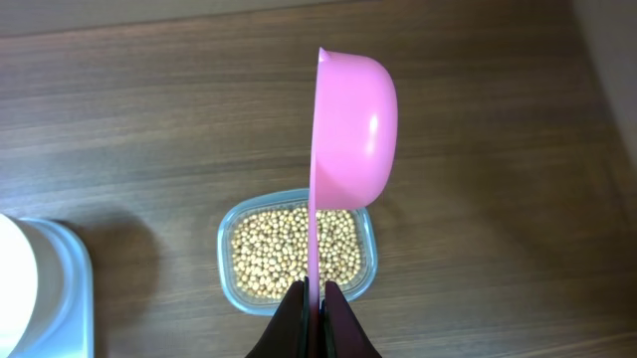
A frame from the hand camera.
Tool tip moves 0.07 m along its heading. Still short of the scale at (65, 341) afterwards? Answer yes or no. yes
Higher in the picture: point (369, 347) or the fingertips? the fingertips
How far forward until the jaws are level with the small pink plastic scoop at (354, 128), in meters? approx. 0.036 m
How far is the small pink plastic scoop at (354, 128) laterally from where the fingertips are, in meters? right by 0.013 m
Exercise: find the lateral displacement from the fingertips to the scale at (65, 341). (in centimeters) left by 27.0 cm
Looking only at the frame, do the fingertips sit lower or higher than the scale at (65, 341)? higher
